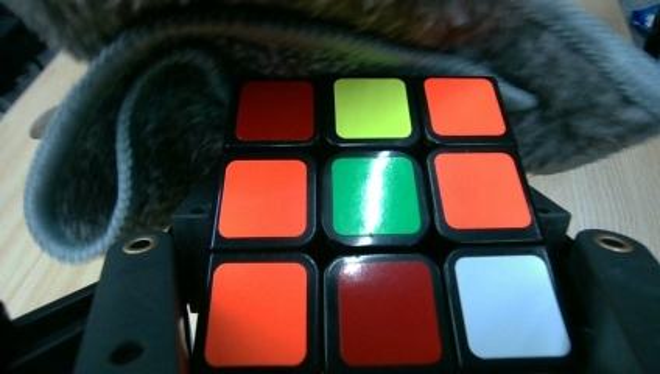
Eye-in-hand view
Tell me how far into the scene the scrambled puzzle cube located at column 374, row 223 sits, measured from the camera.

7.0cm.

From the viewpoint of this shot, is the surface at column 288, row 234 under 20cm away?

Yes.

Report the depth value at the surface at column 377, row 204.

7.2cm.

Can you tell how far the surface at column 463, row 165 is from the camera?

7.5cm.

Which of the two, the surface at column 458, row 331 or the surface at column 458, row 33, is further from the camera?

The surface at column 458, row 33.

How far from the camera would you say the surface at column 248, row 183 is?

7.3cm.

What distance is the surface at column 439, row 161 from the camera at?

7.5cm.

